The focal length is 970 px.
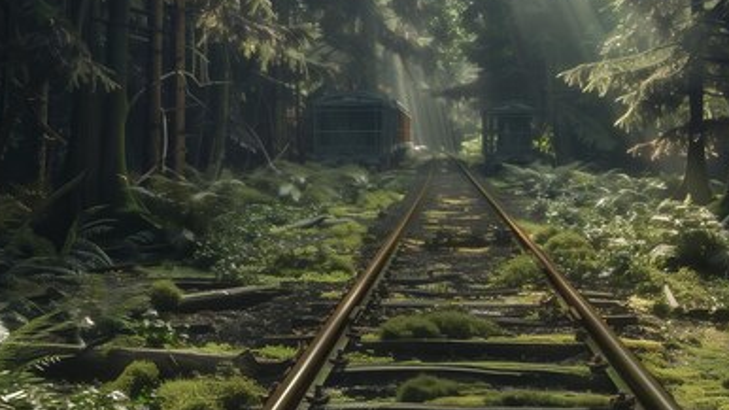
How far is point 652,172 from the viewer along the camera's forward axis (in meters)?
33.6

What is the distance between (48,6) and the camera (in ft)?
44.9

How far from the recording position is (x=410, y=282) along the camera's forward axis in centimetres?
988

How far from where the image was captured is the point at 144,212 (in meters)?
14.3

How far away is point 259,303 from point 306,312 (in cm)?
104

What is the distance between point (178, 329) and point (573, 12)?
125ft

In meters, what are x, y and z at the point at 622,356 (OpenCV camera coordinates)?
(1.59, 0.93, 5.85)

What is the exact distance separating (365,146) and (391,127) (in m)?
2.34

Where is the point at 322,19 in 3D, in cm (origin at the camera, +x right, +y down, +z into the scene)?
(-175, -776, 4137)

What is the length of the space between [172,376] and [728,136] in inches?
698

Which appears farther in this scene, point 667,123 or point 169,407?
point 667,123

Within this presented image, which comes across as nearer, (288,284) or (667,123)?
(288,284)

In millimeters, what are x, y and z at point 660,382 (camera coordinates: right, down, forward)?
(1703, 1023, 5449)

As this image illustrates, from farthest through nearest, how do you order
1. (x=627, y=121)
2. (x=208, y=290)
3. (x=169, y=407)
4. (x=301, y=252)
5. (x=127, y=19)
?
(x=627, y=121) > (x=127, y=19) > (x=301, y=252) > (x=208, y=290) > (x=169, y=407)

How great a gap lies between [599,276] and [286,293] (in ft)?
12.1

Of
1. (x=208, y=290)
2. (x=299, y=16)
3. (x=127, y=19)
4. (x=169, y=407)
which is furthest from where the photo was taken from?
(x=299, y=16)

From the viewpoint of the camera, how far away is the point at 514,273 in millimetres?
9957

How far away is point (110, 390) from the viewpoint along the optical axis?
5715 mm

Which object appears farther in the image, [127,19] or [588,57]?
[588,57]

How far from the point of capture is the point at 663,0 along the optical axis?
22316mm

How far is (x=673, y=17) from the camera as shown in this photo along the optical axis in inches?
867

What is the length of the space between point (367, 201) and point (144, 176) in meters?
7.00

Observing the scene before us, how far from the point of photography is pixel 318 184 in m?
24.1
